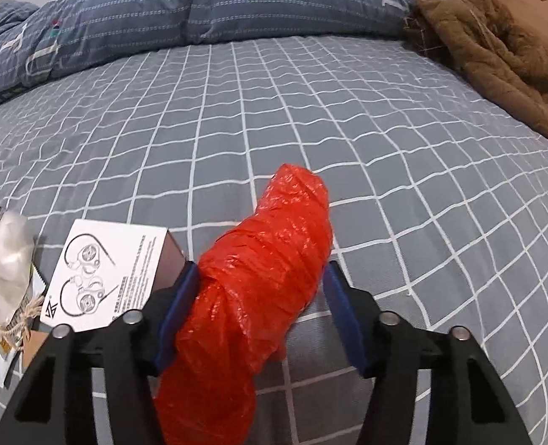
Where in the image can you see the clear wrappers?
(1, 266)

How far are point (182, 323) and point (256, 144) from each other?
0.188 m

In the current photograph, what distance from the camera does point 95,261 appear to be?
11.5 cm

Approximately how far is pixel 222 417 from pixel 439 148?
11.70 inches

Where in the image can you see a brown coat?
(498, 51)

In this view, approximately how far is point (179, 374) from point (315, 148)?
0.690ft

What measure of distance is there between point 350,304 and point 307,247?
4.2cm

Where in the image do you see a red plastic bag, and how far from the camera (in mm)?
[266,287], 101 mm

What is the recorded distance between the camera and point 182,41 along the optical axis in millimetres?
468

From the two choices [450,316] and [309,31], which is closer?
[450,316]

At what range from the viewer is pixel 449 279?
0.509ft

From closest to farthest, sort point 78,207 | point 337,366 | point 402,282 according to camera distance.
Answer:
1. point 337,366
2. point 402,282
3. point 78,207

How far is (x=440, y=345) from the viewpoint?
6.7 centimetres

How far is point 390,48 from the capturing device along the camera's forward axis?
51.5 cm

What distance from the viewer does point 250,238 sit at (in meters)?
0.114

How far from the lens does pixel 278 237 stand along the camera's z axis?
0.385 ft

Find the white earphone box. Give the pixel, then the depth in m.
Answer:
[105,274], 0.111 m

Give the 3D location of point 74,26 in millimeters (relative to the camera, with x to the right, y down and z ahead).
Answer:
(-467, -451, 333)

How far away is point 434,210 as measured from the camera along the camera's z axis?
190mm

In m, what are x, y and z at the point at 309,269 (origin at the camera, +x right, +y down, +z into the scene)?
(0.017, 0.022, 0.120)

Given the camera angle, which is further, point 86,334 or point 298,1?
point 298,1
